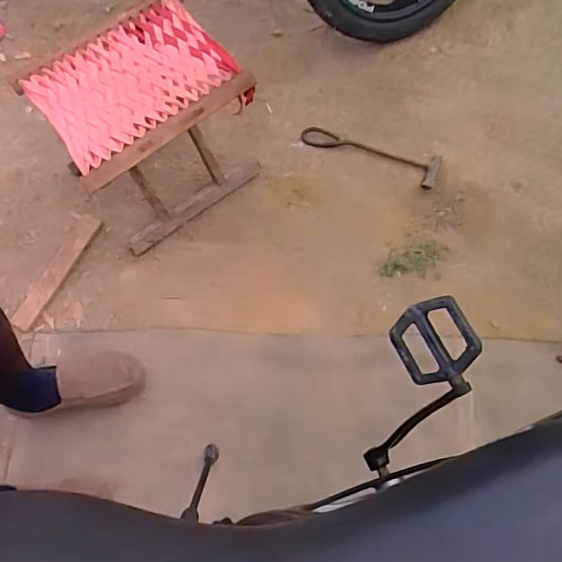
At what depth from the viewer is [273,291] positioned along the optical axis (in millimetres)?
1035

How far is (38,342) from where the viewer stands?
3.292 ft

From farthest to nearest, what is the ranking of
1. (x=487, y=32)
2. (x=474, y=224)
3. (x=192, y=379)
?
(x=487, y=32) > (x=474, y=224) > (x=192, y=379)

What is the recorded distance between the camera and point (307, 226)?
1082mm

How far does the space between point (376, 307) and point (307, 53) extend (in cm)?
58.9

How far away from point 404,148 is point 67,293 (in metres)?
0.737

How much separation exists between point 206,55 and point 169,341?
1.658 ft

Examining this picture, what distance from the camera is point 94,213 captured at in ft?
3.589

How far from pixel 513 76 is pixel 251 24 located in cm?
59.1

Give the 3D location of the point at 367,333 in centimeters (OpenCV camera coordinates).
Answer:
(16.2, 9.8, 100.0)

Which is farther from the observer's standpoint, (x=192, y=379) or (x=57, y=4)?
(x=57, y=4)

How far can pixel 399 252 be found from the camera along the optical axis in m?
1.057

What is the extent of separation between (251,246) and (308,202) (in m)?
0.151

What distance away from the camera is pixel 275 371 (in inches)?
38.65

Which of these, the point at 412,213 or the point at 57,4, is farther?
the point at 57,4

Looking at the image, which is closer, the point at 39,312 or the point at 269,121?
the point at 39,312

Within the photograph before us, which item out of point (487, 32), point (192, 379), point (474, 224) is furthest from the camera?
point (487, 32)

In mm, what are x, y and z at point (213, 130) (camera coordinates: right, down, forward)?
(-141, -318, 1124)

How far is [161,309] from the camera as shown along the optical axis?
40.16 inches

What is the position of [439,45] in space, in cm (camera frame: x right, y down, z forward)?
(35.6, -53.0, 120.0)

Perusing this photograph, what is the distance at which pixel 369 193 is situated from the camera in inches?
43.52

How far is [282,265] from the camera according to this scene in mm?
1053

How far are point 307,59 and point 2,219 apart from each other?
2.368ft
